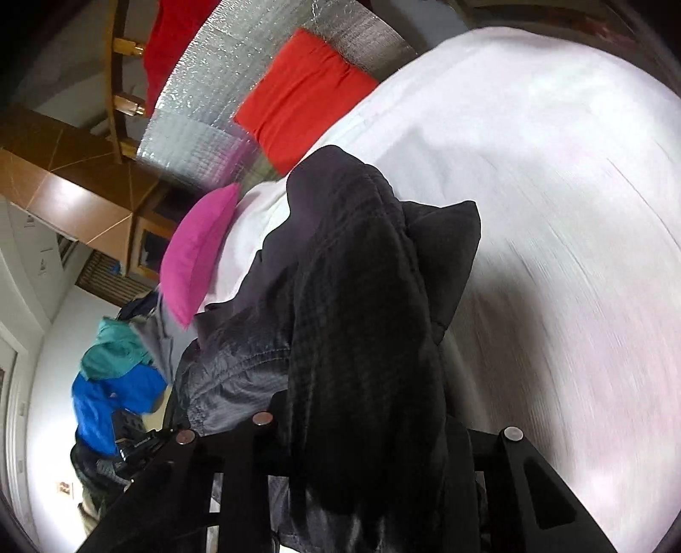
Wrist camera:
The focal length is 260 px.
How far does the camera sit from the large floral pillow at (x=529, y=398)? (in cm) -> not in view
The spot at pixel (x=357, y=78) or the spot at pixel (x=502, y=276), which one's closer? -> the spot at pixel (x=502, y=276)
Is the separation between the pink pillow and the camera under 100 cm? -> yep
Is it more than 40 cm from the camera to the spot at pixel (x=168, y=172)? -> yep
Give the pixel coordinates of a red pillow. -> (x=298, y=94)
